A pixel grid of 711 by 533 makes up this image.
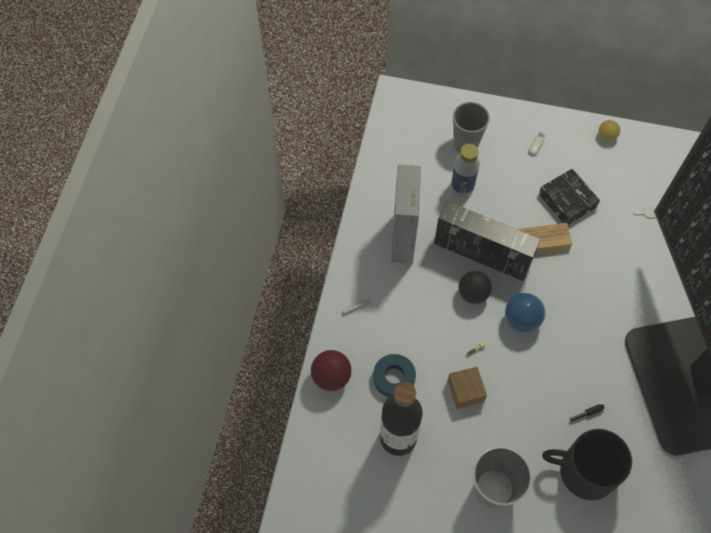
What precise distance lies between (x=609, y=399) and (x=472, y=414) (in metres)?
0.227

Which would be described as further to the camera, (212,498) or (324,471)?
(212,498)

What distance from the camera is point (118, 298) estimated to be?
1281mm

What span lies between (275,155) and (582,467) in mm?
1047

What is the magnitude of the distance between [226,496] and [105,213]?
1.079 m

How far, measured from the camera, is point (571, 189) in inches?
64.37

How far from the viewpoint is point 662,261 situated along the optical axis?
1.604 meters

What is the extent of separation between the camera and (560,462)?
4.673 ft

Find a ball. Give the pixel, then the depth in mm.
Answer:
[475, 287], 1523 mm

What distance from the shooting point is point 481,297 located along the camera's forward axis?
1529mm

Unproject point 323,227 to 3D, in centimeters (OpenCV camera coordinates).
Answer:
(-8.4, -10.0, 237.3)

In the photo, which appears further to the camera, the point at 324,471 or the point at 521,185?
the point at 521,185

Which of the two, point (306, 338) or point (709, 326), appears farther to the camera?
point (306, 338)

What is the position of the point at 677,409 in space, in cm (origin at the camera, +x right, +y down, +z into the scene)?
(52.0, 23.0, 147.7)

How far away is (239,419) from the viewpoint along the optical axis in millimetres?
2150

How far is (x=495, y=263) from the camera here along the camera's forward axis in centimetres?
157.6

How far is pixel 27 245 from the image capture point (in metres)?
2.352

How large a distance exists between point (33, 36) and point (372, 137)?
1406 millimetres
